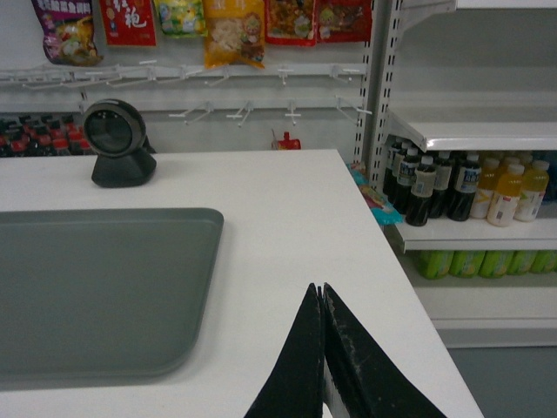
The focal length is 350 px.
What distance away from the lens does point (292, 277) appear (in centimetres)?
38.3

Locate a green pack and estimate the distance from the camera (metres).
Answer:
[479, 259], 1.182 metres

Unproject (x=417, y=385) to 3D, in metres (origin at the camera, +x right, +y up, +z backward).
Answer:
(0.104, -0.134, -0.272)

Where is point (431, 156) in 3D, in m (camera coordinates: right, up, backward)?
(0.412, 0.165, -0.976)

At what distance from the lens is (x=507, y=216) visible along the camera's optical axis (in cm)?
102.1

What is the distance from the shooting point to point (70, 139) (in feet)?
3.077

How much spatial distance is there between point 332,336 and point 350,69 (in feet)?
3.652

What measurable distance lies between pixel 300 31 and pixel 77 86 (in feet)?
2.295

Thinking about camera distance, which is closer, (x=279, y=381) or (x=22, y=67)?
(x=279, y=381)

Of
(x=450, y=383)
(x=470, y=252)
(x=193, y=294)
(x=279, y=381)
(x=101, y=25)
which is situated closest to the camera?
(x=279, y=381)

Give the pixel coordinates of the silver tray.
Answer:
(96, 287)

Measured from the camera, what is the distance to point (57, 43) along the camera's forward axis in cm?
97.3

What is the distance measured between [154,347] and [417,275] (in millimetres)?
1112

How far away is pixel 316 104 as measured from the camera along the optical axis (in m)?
1.117

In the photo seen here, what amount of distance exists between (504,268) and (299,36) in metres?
1.022

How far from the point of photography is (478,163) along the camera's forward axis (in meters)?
0.999

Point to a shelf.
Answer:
(475, 131)

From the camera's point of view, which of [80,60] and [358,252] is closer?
[358,252]

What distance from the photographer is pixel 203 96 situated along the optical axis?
1.097m

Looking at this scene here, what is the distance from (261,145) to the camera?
3.911ft
